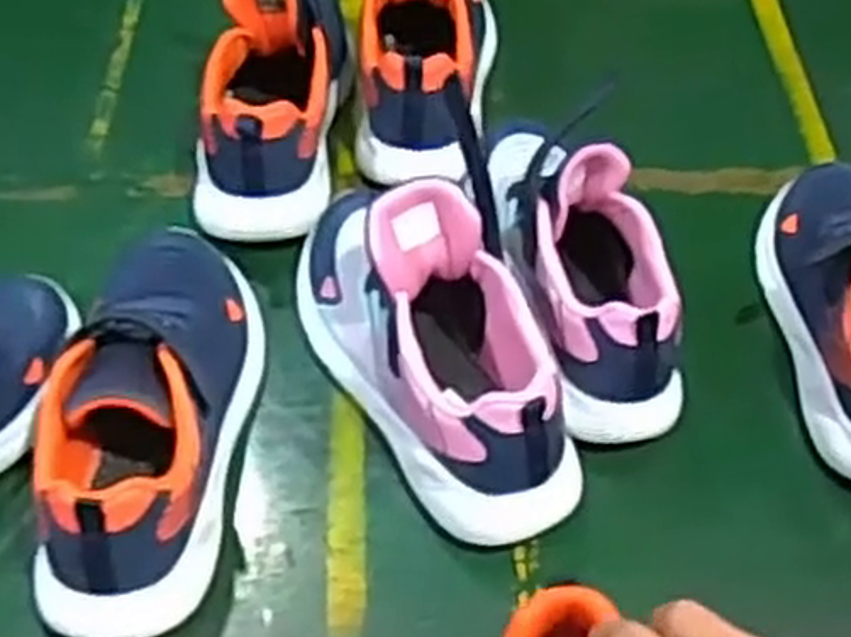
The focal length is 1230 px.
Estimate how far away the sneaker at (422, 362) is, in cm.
69.4
